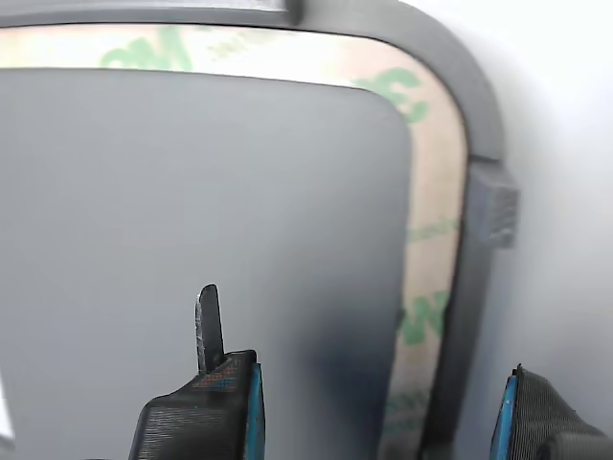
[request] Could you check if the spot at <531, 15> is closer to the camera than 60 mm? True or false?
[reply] false
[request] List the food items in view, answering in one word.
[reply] None
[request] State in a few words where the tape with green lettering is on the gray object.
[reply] Along its rim, around the flat panel
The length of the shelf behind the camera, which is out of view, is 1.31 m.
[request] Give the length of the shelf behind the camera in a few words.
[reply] 1.31 m
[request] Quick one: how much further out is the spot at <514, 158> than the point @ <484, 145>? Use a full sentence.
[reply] Compared with the point @ <484, 145>, the spot at <514, 158> is farther from the lens by 40 mm.
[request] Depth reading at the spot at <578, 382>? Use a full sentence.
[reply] From the viewpoint of this photo, the spot at <578, 382> is 202 mm away.
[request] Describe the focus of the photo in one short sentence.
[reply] The image is somewhat soft and blurry.
